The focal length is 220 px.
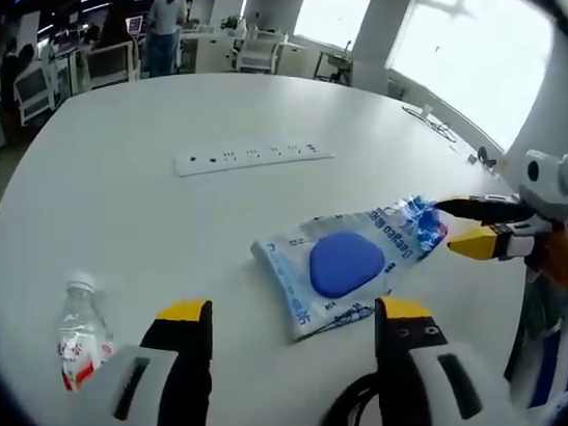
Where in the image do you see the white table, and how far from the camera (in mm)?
[142,104], 427 mm

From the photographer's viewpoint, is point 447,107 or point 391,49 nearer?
point 447,107

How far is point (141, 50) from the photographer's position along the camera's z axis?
159.8 centimetres

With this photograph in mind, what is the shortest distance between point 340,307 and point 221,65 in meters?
3.089

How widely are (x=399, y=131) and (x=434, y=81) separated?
74.51 inches

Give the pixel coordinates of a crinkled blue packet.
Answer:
(418,219)

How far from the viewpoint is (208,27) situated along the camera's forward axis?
2691mm

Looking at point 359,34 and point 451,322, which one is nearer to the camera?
point 451,322

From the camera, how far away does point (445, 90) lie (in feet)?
5.105

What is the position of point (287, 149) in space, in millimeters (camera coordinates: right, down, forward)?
(5, -120, 401)

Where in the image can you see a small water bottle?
(80,338)

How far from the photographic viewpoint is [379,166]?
1.463 ft

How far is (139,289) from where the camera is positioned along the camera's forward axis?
0.177 metres

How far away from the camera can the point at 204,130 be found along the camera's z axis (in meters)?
0.387

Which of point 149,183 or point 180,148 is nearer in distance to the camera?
point 149,183

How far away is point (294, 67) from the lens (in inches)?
106.87

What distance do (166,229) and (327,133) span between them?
415mm

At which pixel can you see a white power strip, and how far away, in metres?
(251,156), 0.360 metres

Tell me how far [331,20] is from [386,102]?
2881mm

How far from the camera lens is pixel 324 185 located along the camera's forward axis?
35.1 centimetres

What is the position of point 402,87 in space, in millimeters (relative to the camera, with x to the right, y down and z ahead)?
(1347, -1431, 1936)
